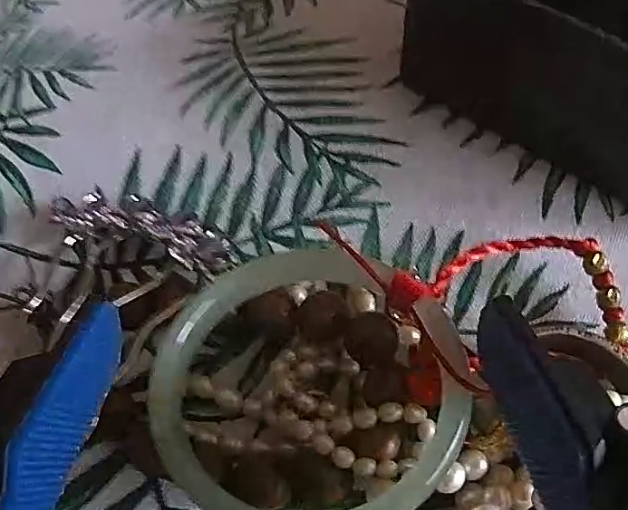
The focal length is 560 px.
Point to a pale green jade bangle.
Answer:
[302, 508]

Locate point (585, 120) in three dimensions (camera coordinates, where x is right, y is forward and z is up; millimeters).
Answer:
(88, 161, 40)

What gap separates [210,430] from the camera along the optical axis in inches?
5.29

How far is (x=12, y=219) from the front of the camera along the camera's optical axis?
0.571ft

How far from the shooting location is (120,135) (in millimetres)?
197

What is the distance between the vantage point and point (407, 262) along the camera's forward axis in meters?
0.17

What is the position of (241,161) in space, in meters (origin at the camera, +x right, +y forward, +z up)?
(-0.025, 0.189, 0.032)

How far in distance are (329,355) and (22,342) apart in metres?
0.09

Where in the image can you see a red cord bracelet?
[518, 250]

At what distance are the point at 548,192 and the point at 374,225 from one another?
2.47 inches

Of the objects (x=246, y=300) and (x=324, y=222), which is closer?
(x=246, y=300)

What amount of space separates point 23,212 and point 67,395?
113mm

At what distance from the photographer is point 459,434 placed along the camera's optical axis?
4.32 inches

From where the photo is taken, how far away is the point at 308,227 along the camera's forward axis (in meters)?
0.17

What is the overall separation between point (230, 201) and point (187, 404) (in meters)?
0.07

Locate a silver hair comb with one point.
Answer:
(138, 231)

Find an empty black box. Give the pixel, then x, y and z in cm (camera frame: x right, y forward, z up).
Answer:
(583, 56), at (8.2, 14.6, 5.6)

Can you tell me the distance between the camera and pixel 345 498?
118 mm

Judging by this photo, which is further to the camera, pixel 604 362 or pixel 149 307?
pixel 149 307

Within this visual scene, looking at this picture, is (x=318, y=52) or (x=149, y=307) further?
(x=318, y=52)

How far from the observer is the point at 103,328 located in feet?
0.35
